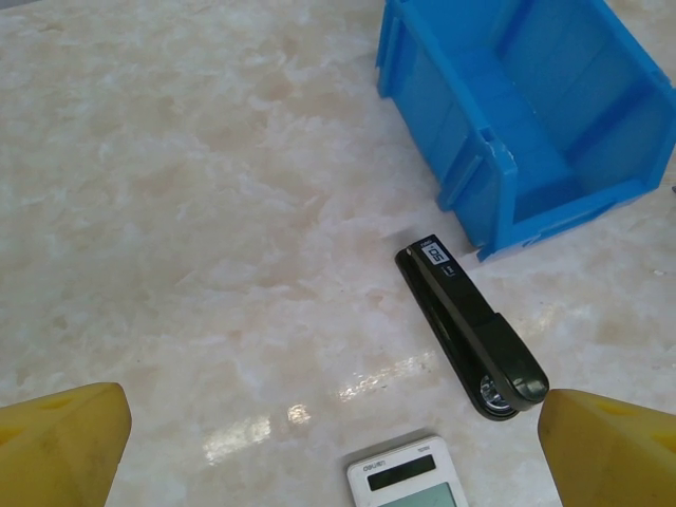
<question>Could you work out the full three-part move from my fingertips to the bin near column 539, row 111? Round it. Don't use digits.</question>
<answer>Right: eight inches, up: one inch and forward: fifteen inches.</answer>
